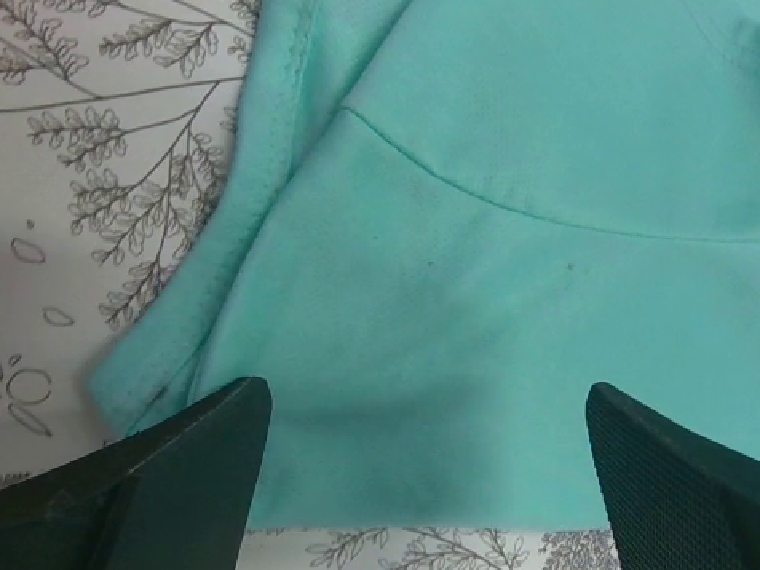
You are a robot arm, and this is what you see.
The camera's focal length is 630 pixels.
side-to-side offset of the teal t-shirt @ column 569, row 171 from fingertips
From here, 4.5 centimetres to the right.
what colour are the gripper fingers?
They're a very dark colour, close to black.
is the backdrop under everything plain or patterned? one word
Patterned
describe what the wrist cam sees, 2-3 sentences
A folded teal garment with visible seams fills most of the view. It lies on a white surface printed with dark line drawings of leafy branches. Two dark gripper fingers reach in from the bottom left and bottom right corners.
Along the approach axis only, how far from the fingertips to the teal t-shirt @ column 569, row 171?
That'd be 8.1 centimetres.
